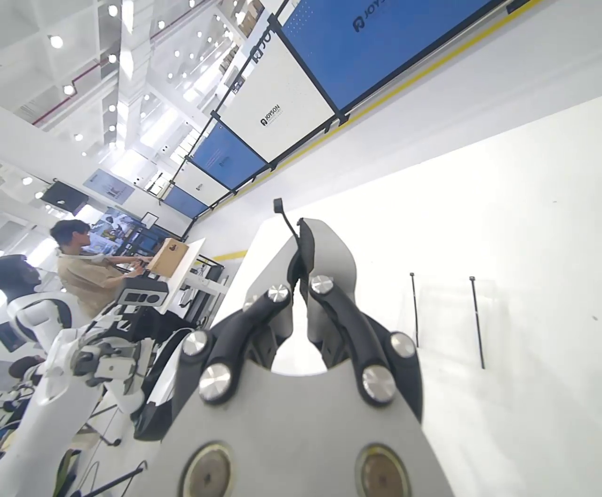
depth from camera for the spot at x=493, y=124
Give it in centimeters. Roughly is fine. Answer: 115 centimeters
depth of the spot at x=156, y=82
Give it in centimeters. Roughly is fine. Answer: 451 centimeters
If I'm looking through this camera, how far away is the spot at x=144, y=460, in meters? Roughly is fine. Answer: 1.81 meters
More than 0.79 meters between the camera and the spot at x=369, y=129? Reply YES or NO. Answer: YES
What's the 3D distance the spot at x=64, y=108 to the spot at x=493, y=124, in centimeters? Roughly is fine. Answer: 646 centimeters
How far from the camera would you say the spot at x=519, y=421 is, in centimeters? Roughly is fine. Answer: 19 centimeters
